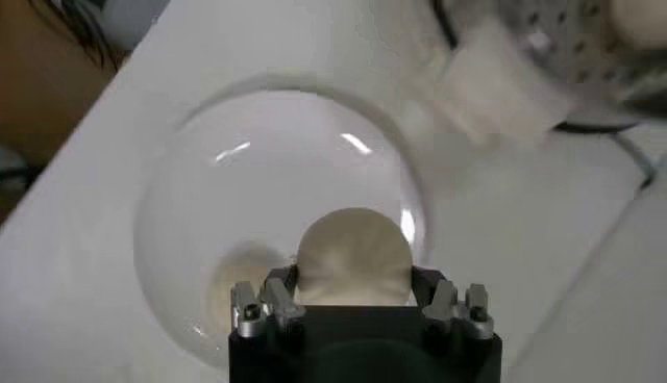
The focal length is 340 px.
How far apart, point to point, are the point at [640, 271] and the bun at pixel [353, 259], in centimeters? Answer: Roughly 40.1 cm.
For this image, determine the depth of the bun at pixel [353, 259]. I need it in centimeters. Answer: Depth: 21.8 cm.
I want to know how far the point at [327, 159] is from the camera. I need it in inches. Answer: About 15.3 in.
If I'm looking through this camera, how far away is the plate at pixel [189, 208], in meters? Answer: The camera is 0.378 m from the plate at pixel [189, 208].
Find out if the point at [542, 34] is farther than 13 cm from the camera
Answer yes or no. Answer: Yes.
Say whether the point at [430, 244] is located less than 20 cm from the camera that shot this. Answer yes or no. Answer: No.
